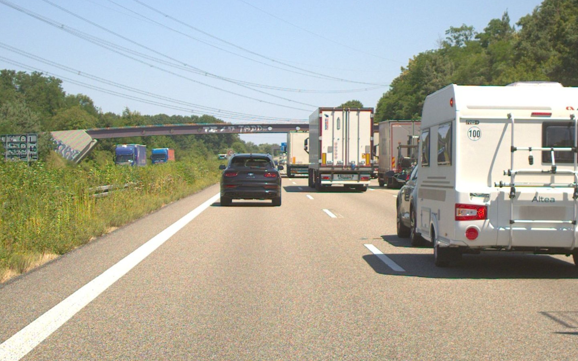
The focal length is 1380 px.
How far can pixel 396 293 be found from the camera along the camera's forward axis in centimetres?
1585

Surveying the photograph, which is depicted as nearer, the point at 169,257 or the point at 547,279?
the point at 547,279

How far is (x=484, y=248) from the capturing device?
16346 millimetres

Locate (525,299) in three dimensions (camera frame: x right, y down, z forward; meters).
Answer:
(2.62, 1.31, 15.30)

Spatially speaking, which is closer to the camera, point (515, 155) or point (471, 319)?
point (471, 319)

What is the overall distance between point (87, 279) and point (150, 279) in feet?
2.58

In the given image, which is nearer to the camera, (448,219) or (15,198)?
(448,219)

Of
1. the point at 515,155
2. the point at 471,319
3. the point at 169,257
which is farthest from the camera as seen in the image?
the point at 169,257

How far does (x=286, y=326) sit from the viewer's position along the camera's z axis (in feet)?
41.3

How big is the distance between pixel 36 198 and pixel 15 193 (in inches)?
71.1

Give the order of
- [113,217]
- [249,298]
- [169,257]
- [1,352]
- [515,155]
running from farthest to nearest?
[113,217] > [169,257] > [515,155] > [249,298] > [1,352]

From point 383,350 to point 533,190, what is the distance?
566 cm

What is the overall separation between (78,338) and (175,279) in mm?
5643

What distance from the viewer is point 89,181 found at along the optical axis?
3233 cm

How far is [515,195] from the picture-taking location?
16325mm

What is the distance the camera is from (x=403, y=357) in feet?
34.9

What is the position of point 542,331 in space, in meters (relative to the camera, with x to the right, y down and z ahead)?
(2.27, 1.35, 12.38)

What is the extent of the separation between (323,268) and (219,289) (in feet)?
11.6

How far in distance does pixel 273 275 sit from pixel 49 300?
406cm

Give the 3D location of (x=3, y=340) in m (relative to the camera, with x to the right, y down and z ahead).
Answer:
(-2.38, 1.33, 11.49)

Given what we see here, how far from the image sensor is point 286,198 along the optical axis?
43.7m

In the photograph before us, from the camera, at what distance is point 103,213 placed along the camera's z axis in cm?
2898

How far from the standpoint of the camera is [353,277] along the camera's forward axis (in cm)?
1779
